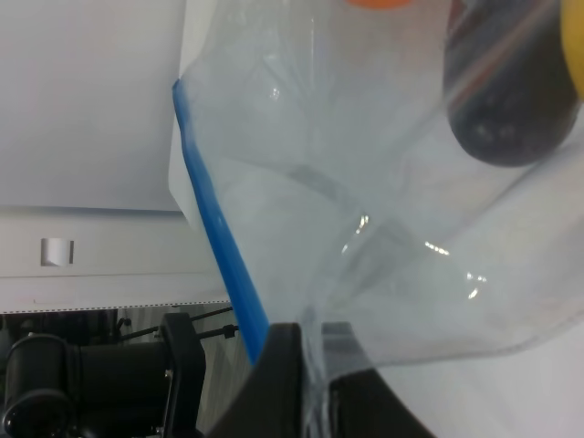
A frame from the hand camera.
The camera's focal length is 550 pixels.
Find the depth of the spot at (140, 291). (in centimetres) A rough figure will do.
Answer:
160
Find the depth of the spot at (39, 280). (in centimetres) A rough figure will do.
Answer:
150
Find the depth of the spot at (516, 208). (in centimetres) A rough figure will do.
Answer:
28
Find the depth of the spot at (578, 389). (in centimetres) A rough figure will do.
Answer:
24
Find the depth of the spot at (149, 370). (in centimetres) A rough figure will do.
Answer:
55
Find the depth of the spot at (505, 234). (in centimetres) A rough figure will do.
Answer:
29
